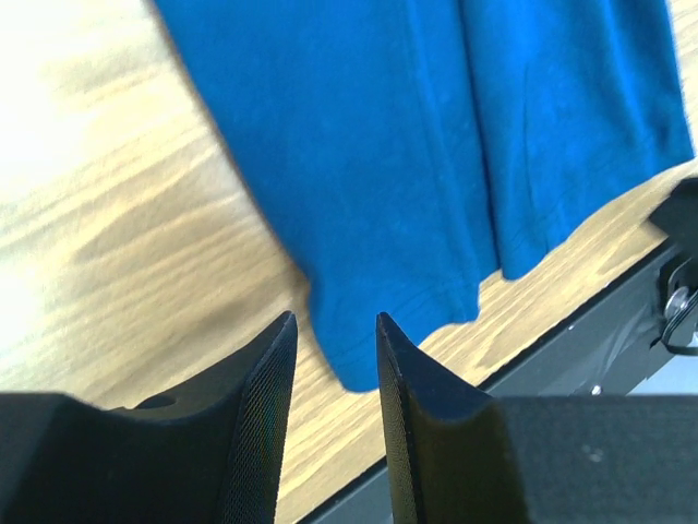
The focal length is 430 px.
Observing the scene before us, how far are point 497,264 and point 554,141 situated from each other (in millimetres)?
68

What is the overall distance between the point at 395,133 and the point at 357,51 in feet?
0.11

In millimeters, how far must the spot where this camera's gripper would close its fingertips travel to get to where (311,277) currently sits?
32

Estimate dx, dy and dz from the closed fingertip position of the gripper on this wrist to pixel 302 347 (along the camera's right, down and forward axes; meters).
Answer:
(-0.016, 0.017, 0.042)

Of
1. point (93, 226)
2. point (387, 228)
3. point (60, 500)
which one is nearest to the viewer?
point (60, 500)

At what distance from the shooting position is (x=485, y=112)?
0.603ft

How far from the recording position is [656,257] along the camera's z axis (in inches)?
12.46

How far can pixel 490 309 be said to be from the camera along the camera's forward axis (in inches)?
9.64

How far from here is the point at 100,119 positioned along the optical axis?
0.415 ft

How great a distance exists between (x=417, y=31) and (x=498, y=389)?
219 mm

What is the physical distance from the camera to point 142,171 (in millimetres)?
137

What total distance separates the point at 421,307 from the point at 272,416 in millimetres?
117

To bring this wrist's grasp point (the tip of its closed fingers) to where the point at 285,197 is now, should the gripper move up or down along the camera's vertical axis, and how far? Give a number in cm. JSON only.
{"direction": "up", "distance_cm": 4.5}

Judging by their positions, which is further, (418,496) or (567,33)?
(567,33)

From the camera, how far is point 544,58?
0.631 ft

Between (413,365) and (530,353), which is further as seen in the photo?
(530,353)

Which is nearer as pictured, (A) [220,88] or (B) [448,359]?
(A) [220,88]

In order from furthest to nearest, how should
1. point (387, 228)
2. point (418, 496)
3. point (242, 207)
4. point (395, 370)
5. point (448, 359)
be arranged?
point (448, 359)
point (387, 228)
point (242, 207)
point (395, 370)
point (418, 496)

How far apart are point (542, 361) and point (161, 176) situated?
0.862ft

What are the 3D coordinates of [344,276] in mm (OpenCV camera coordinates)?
(-3, 4, 180)

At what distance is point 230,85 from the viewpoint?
136 millimetres

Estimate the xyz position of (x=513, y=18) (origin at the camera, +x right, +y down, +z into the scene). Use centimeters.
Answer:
(6.6, -10.1, 17.2)

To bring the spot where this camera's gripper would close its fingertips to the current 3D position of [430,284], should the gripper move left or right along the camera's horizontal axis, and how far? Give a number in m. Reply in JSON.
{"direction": "right", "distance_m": 0.044}

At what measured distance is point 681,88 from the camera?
0.23m

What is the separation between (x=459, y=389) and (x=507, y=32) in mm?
156

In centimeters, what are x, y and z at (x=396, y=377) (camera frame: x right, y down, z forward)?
(0.9, 2.3, 8.9)

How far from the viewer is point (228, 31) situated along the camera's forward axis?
5.12 inches
